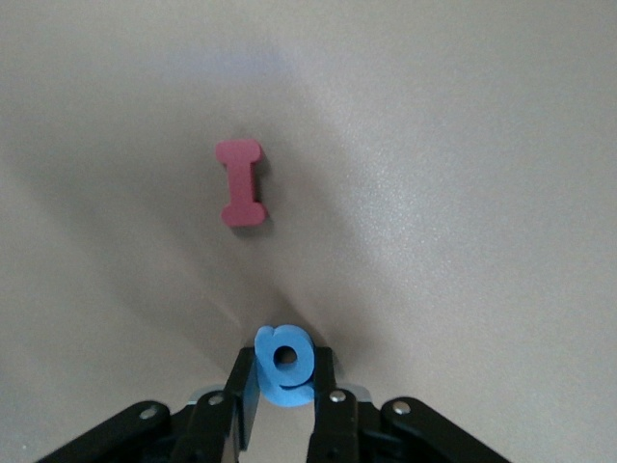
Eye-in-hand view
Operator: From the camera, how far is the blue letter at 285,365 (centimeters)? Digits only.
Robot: 15.2
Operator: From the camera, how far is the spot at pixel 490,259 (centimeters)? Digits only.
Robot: 15.4
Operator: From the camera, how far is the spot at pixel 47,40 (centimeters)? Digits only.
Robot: 13.5
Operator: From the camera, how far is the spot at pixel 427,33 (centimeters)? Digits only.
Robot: 13.9
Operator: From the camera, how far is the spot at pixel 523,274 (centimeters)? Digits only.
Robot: 15.5
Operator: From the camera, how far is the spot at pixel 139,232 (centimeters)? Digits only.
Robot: 14.8
